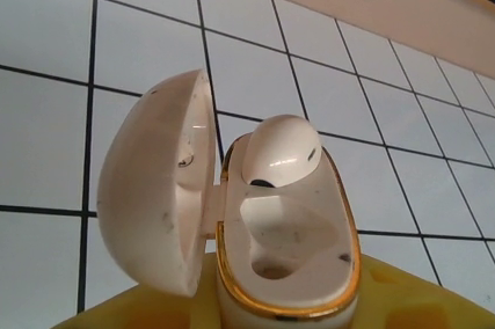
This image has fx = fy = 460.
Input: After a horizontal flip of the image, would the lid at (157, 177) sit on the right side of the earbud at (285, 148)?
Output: Yes
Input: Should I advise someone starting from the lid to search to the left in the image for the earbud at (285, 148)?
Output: No
